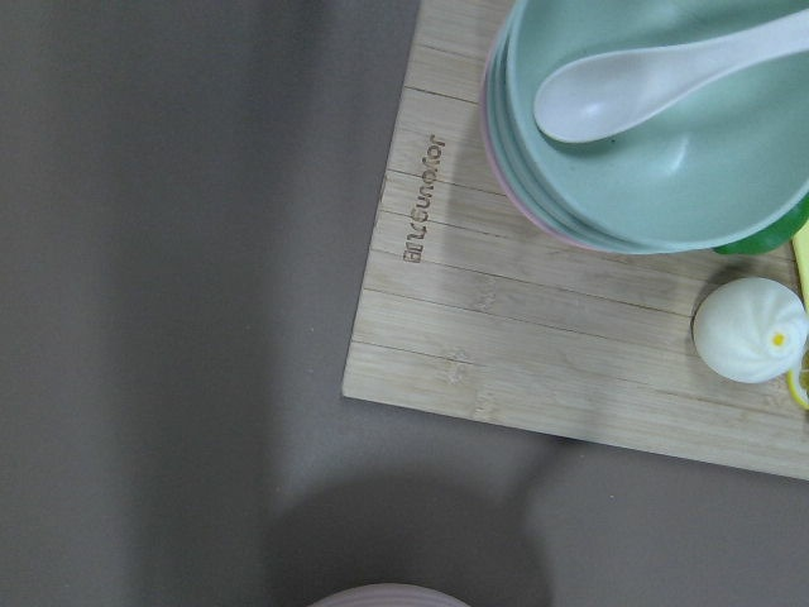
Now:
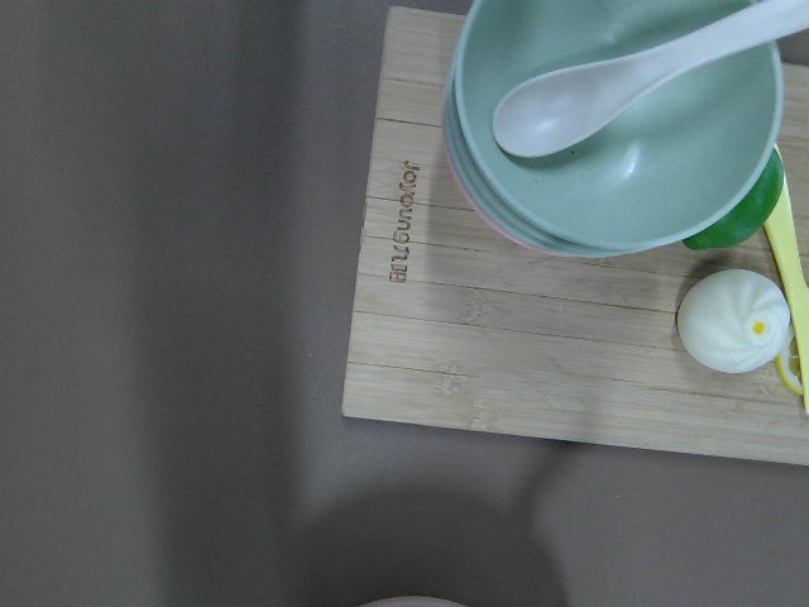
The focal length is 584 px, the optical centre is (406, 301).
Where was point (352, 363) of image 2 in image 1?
[356, 342]
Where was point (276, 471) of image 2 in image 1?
[267, 446]
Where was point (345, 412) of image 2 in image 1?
[345, 392]
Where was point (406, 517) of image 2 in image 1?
[397, 503]
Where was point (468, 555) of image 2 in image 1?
[457, 545]
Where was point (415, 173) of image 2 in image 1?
[440, 149]
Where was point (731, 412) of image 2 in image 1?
[735, 422]
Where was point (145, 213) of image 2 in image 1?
[150, 165]
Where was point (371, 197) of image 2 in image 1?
[391, 171]
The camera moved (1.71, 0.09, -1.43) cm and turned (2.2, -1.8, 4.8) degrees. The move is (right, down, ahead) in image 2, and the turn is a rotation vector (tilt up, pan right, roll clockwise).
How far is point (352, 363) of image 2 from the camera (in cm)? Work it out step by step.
In image 1: (356, 342)
Lens distortion: small
Without the rotation = (356, 342) rotated by (-2.2, 1.8, -4.8) degrees = (379, 368)
Shift in x = 379 − 352 = 27 px
Pixels from centre = 379 − 406 = -27 px
Depth = (focal length × move right − pixels from centre × move ahead) / shift = (584 × 1.71 − (-27) × (-1.43)) / 27 = (998.64 − 38.61) / 27 = 960.03 / 27 = 35.6 cm
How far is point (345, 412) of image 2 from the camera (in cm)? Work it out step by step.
In image 1: (345, 392)
Lens distortion: small
Without the rotation = (345, 392) rotated by (-2.2, 1.8, -4.8) degrees = (372, 419)
Shift in x = 372 − 345 = 27 px
Pixels from centre = 372 − 406 = -34 px
Depth = (focal length × move right − pixels from centre × move ahead) / shift = (584 × 1.71 − (-34) × (-1.43)) / 27 = (998.64 − 48.62) / 27 = 950.02 / 27 = 35.2 cm
